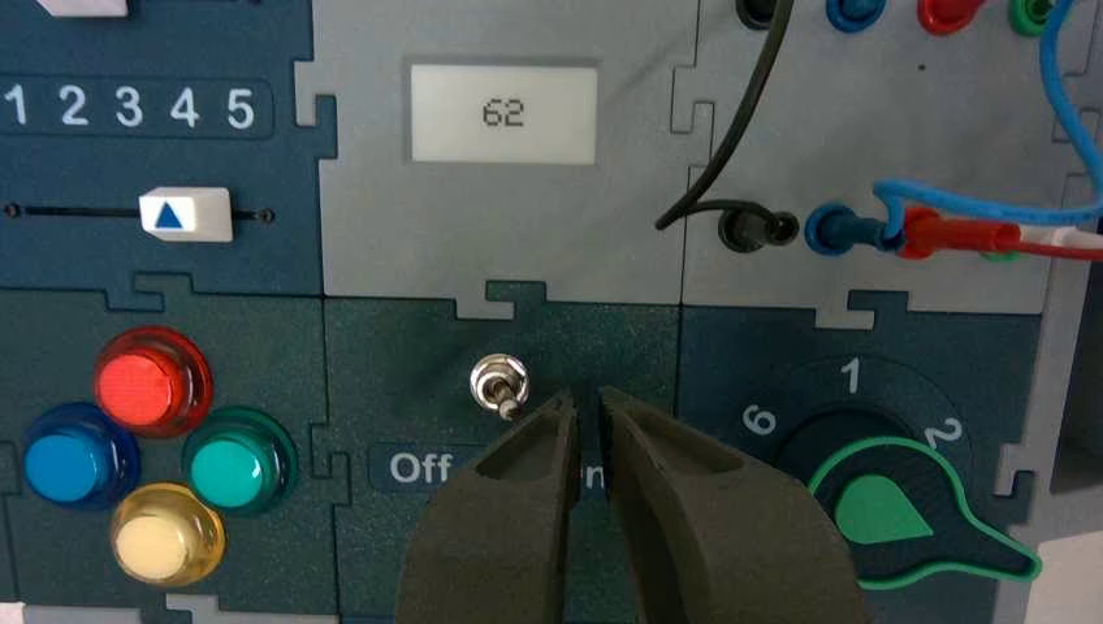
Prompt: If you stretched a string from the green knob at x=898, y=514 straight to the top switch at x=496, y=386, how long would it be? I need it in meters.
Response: 0.109 m

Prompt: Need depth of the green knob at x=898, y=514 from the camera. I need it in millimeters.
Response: 141 mm

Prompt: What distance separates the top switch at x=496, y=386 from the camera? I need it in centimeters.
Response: 15.9 cm

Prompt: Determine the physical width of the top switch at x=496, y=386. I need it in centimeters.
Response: 1.7 cm

